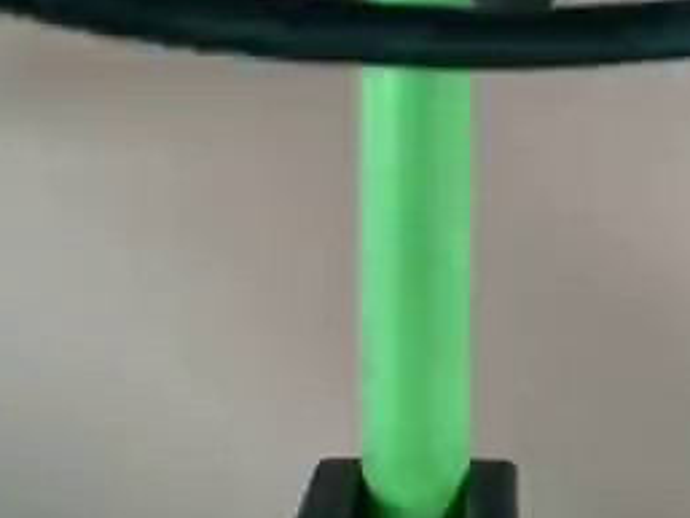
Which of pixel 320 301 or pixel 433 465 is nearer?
pixel 433 465

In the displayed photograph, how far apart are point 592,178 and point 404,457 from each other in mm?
443

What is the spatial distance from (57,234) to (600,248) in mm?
300

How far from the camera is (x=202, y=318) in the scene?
23.07 inches

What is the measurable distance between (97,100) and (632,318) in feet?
1.059

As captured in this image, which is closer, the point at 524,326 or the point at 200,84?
the point at 524,326

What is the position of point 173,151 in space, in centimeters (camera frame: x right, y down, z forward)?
(-9.5, -6.1, 59.8)

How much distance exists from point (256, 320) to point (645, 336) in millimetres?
210

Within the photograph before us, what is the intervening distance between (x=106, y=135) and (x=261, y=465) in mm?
204

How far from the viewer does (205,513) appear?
1.887 feet

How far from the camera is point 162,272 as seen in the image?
592 millimetres

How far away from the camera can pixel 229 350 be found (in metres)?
0.582

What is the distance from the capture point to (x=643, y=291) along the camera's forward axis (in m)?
0.549

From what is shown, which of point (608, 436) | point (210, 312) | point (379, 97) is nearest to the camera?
point (379, 97)

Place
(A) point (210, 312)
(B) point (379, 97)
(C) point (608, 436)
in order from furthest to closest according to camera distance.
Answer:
(A) point (210, 312) → (C) point (608, 436) → (B) point (379, 97)

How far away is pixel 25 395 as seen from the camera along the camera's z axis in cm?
59.7

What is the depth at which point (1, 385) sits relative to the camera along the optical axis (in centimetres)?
60.0

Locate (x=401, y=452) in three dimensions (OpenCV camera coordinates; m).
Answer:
(0.008, 0.026, 0.141)

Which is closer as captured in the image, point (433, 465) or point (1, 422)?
point (433, 465)

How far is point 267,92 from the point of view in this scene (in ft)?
1.944

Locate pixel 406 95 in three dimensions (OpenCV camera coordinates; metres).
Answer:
(0.008, -0.021, 0.135)

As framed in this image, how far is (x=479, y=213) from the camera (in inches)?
22.34

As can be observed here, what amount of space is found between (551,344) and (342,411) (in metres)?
0.117
